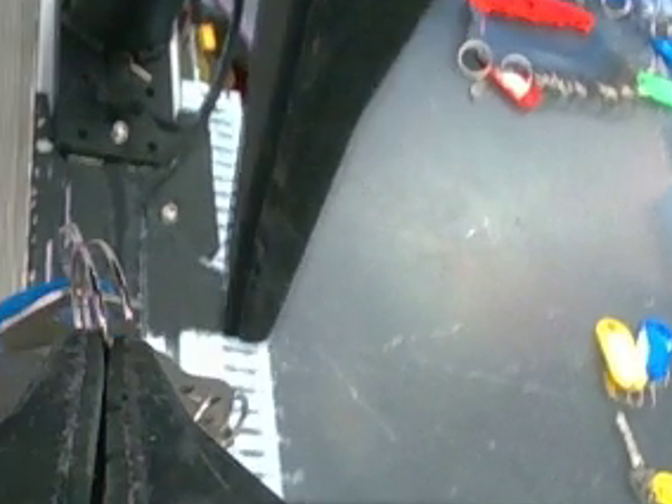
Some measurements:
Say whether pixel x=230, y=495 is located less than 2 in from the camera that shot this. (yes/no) no
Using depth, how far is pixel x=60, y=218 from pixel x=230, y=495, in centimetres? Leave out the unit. 45.8
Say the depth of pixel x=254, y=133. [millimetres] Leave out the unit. 120
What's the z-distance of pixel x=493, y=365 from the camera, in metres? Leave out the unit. 0.609
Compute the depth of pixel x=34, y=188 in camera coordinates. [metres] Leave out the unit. 0.525
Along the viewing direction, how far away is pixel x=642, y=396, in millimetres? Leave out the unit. 651
